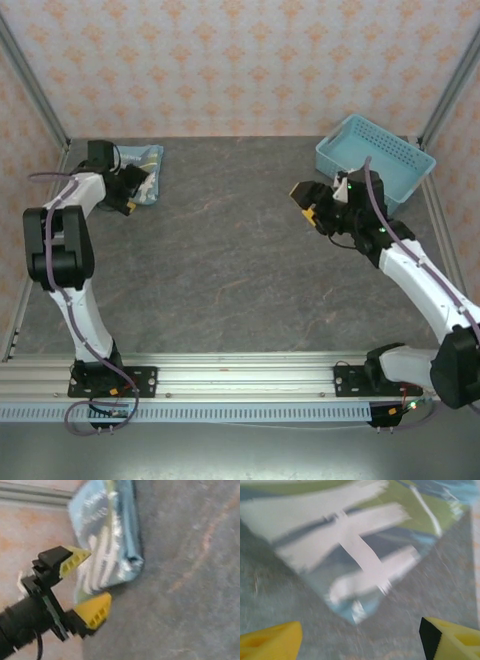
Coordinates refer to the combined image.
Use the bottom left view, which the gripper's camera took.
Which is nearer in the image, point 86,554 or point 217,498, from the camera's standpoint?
point 217,498

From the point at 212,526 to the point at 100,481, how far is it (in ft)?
0.931

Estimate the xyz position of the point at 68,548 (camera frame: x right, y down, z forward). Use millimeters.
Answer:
(-69, -29, 516)

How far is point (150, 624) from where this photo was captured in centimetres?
53.2

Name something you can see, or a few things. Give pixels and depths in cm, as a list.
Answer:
- t-shirt (109, 523): 62.0 cm

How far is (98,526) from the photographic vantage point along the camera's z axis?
0.646 m

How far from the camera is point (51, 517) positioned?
2.964 ft

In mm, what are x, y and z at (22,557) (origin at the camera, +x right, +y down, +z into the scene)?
(-216, -28, 849)

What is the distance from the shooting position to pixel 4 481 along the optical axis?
84.5cm

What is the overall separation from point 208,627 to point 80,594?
0.339 metres

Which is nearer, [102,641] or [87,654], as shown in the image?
[102,641]

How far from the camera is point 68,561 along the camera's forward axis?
50.9cm

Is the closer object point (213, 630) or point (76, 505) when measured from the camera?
point (213, 630)

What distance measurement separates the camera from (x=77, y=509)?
28.11 inches

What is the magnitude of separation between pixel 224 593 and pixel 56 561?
0.237m

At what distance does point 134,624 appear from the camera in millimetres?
578

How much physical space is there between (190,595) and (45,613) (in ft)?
0.678

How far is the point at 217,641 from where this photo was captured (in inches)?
15.59
